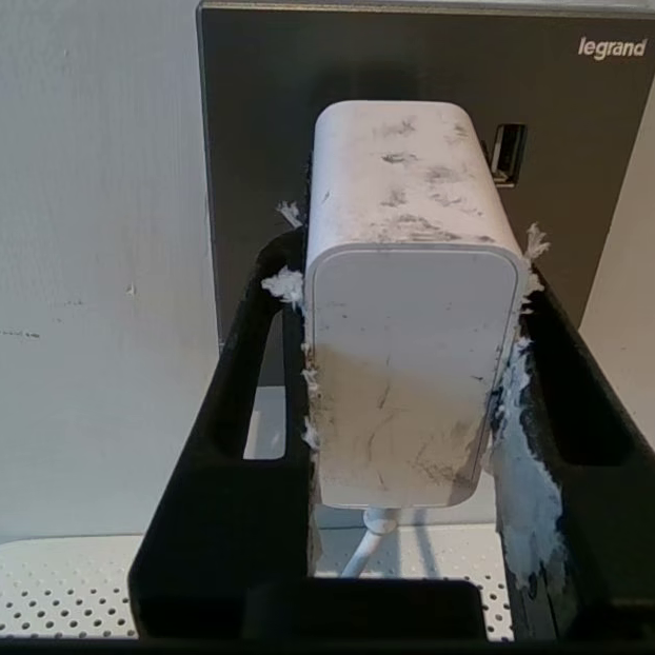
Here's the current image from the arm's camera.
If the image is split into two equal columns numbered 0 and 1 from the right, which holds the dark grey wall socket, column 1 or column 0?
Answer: column 0
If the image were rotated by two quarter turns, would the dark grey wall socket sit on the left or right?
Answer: left
